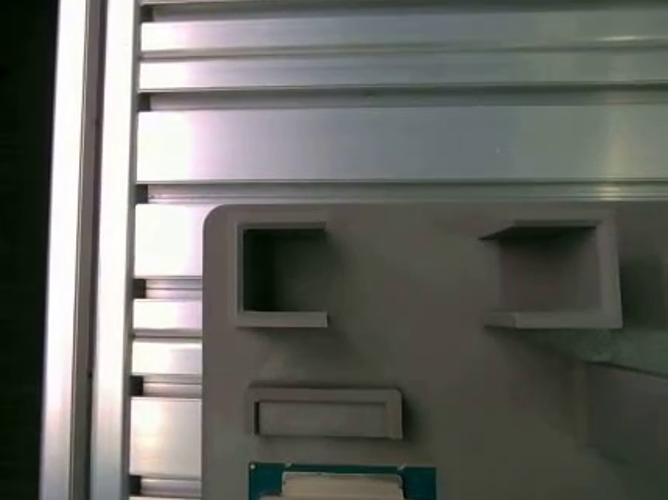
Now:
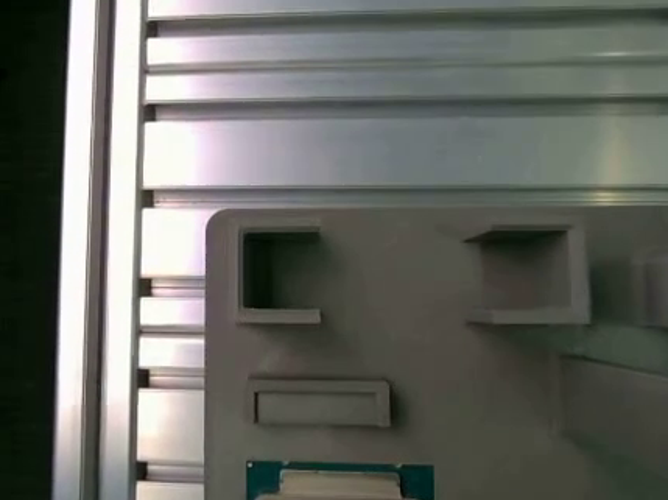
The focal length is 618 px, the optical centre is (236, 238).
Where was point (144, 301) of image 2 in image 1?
[137, 303]
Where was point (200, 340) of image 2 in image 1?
[197, 345]
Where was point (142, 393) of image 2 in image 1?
[135, 401]
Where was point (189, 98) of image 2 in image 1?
[185, 87]
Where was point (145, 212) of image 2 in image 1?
[139, 208]
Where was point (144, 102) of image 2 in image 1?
[137, 90]
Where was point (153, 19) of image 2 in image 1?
[147, 3]
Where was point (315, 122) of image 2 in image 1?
[320, 111]
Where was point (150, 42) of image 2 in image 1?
[144, 27]
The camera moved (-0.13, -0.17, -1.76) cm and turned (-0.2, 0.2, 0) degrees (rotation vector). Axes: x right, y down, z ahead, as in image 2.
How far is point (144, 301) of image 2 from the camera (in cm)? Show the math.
Same point in image 1: (137, 303)
Lens distortion: small
Corrected for the turn = (137, 303) rotated by (0.2, -0.2, 0) degrees = (135, 301)
Disparity in x = 135 - 144 = -9 px, too small to triangulate
Depth by eye ≈ 27.2 cm
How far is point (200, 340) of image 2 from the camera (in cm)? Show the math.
Same point in image 1: (197, 345)
Lens distortion: small
Corrected for the turn = (197, 345) rotated by (0.2, -0.2, 0) degrees = (195, 343)
Disparity in x = 195 - 200 = -5 px, too small to triangulate
Depth by eye ≈ 26.8 cm
